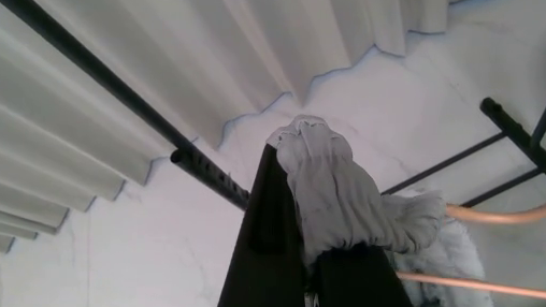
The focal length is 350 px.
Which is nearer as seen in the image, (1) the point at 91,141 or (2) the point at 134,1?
(2) the point at 134,1

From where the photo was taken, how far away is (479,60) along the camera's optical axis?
1.247m

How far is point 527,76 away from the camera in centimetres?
115.8

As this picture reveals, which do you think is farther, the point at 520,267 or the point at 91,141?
the point at 91,141

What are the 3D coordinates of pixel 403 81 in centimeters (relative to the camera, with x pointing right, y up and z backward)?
(48.8, 27.2, -132.1)

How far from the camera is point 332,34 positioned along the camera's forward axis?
4.188 ft

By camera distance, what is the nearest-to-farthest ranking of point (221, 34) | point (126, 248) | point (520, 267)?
point (520, 267), point (221, 34), point (126, 248)

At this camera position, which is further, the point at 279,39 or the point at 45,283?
the point at 45,283

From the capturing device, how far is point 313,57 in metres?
1.374

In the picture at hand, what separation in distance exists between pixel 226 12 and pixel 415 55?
0.742 meters

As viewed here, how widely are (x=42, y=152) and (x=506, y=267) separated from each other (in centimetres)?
154.1

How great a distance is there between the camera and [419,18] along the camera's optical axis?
1319 millimetres

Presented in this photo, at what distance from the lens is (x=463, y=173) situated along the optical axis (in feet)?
3.567

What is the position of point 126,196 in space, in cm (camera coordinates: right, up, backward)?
(-66.2, -19.6, -155.6)

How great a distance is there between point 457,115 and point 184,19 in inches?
37.19

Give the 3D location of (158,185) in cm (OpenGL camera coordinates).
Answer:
(-50.2, -13.9, -151.8)

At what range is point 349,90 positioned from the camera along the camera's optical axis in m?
1.388

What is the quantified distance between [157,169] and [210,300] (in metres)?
0.652

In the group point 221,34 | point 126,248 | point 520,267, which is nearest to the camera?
point 520,267

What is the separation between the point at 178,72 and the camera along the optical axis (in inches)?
49.43

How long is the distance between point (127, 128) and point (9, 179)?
48.1 cm

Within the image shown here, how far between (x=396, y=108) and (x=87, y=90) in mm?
1090

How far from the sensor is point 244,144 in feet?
4.771
